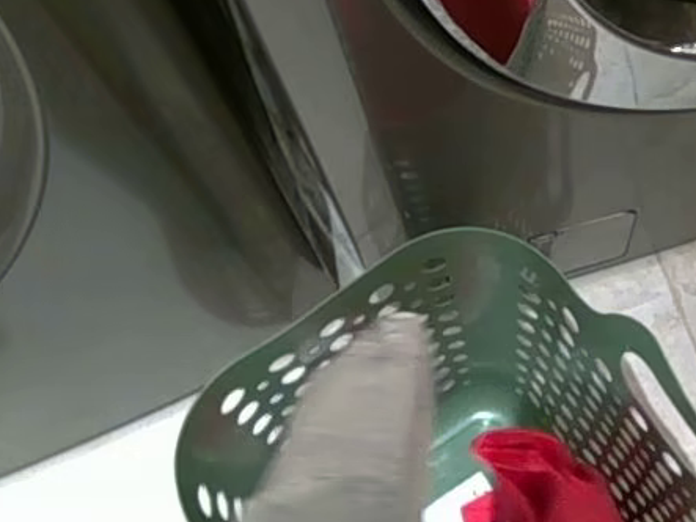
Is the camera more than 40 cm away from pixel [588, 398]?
Yes.
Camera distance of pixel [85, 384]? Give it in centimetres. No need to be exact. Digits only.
84
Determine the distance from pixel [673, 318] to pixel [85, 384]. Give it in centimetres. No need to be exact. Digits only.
51
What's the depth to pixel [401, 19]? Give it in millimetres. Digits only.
499
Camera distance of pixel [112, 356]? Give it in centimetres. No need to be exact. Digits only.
81
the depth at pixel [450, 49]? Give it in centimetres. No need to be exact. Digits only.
52
